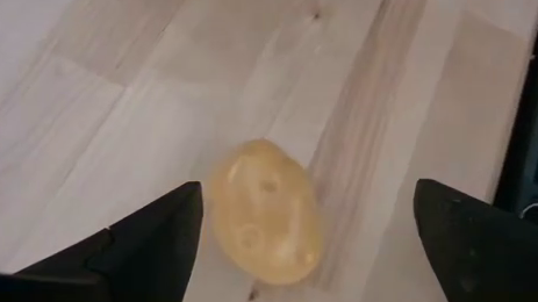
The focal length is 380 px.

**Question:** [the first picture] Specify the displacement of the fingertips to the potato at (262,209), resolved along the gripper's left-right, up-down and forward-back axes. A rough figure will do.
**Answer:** left by 11 millimetres, down by 20 millimetres, forward by 26 millimetres

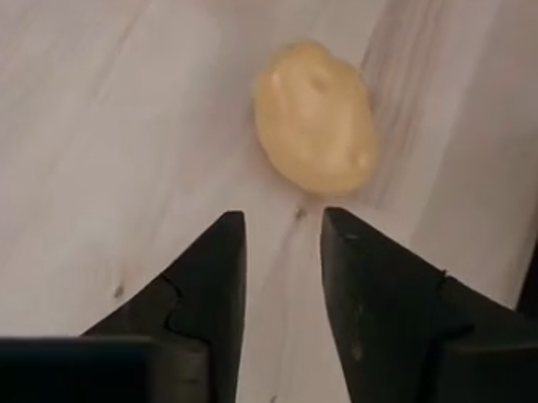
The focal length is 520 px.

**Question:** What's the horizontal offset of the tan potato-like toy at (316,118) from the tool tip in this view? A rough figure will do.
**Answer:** right by 22 millimetres

